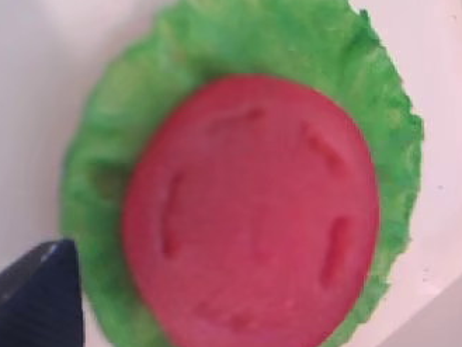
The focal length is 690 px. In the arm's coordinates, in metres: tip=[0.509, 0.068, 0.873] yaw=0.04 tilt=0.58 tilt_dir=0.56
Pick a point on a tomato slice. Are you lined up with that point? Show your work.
Tomato slice: pixel (249, 222)
Where the gripper would land: (164, 201)
Offset right in the image ≈ 0.023 m
Offset up in the image ≈ -0.008 m
Image right, in the arm's axes = (cos(yaw), sin(yaw)) = (cos(0.04), sin(0.04)) = (0.999, 0.040)
Image up, in the arm's axes = (-sin(yaw), cos(yaw)) = (-0.040, 0.999)
Move = offset right * image right + offset up * image up = 0.023 * (0.999, 0.040) + (-0.008) * (-0.040, 0.999) = (0.023, -0.007) m
Goal = tip + move = (0.509, 0.068) + (0.023, -0.007) = (0.532, 0.061) m
Distance to move = sqrt(0.023^2 + (-0.007)^2) = 0.024 m
Lined up (within 0.02 m)? 0.024 >= 0.02, so no
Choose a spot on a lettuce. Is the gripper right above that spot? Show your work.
Lettuce: pixel (384, 106)
Where the gripper would land: (164, 201)
Offset right in the image ≈ 0.088 m
Offset up in the image ≈ 0.018 m
Image right, in the arm's axes = (cos(yaw), sin(yaw)) = (cos(0.04), sin(0.04)) = (0.999, 0.040)
Image up, in the arm's axes = (-sin(yaw), cos(yaw)) = (-0.040, 0.999)
Move = offset right * image right + offset up * image up = 0.088 * (0.999, 0.040) + 0.018 * (-0.040, 0.999) = (0.087, 0.022) m
Goal = tip + move = (0.509, 0.068) + (0.087, 0.022) = (0.596, 0.090) m
Distance to move = sqrt(0.087^2 + 0.022^2) = 0.090 m
Lined up (within 0.02 m)? 0.090 >= 0.02, so no
